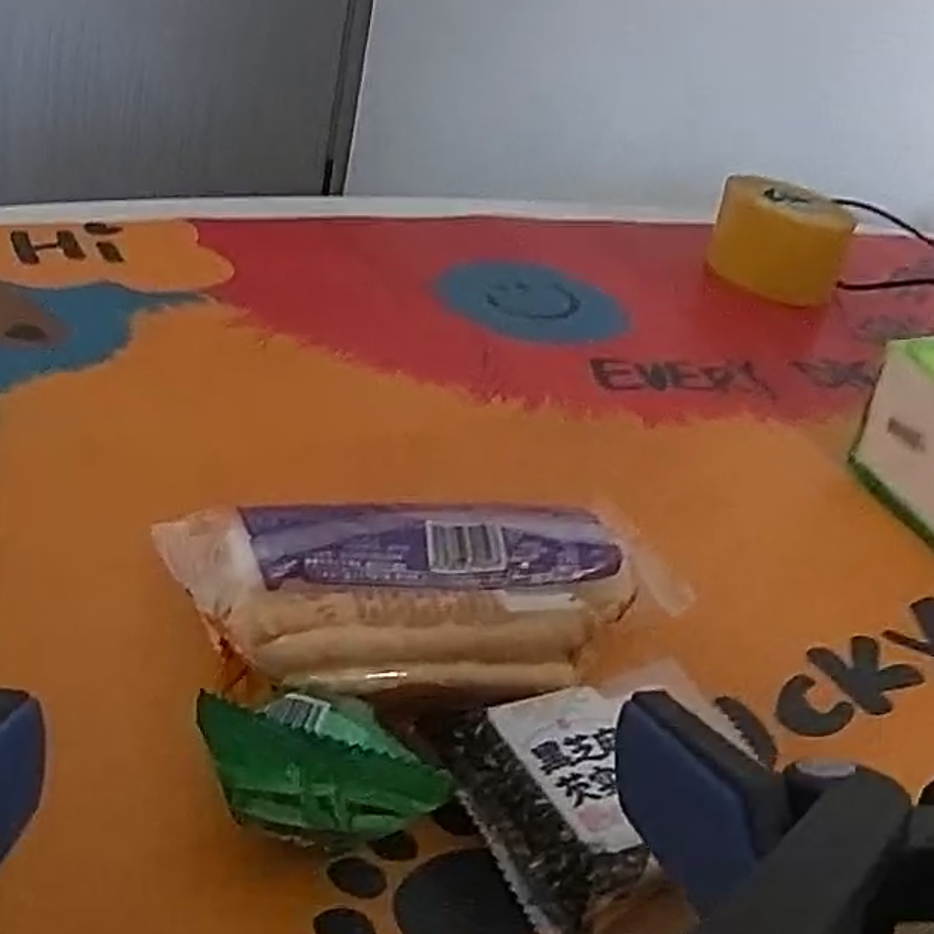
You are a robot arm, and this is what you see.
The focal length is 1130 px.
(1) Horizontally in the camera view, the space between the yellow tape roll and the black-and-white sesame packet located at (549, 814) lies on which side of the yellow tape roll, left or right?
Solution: Left.
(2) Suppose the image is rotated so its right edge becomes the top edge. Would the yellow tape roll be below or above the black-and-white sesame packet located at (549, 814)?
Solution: Above.
